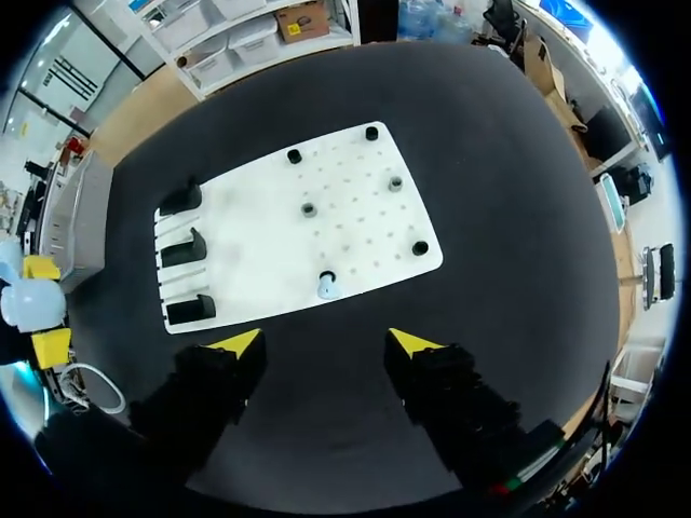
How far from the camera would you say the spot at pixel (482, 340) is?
I'd estimate 16.7cm.
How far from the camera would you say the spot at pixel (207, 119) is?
I'd estimate 25.4cm.
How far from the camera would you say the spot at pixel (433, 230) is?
I'd estimate 18.6cm.
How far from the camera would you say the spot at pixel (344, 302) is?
I'd estimate 19.0cm.
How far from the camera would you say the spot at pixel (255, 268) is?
I'd estimate 19.9cm.
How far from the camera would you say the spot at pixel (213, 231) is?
I'd estimate 21.1cm.
